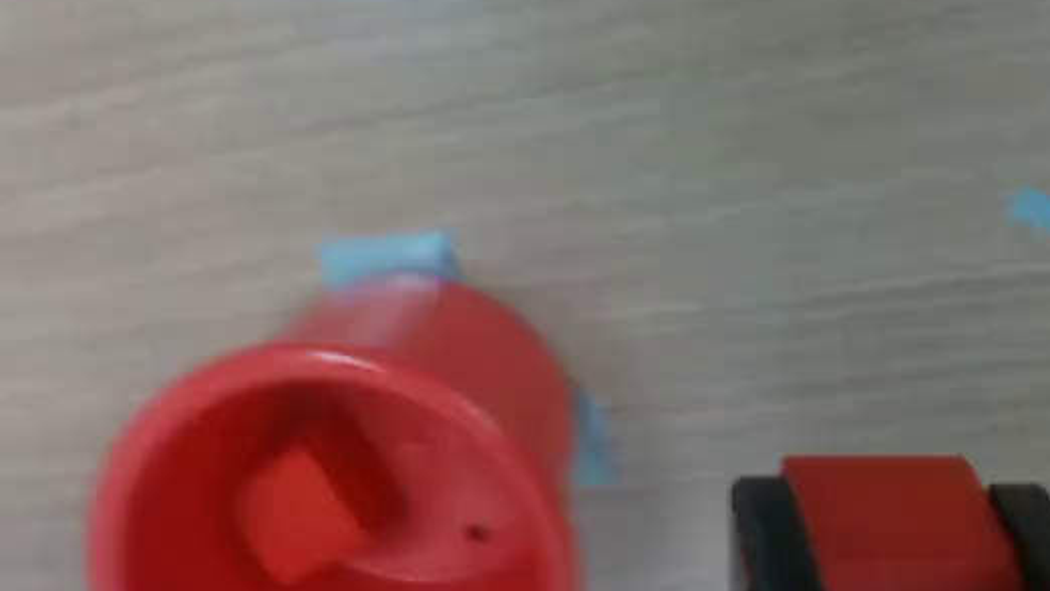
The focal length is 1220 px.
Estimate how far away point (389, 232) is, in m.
0.299
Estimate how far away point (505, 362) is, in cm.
26.8
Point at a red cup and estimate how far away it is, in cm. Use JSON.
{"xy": [449, 386], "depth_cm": 23.2}
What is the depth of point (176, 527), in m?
0.259
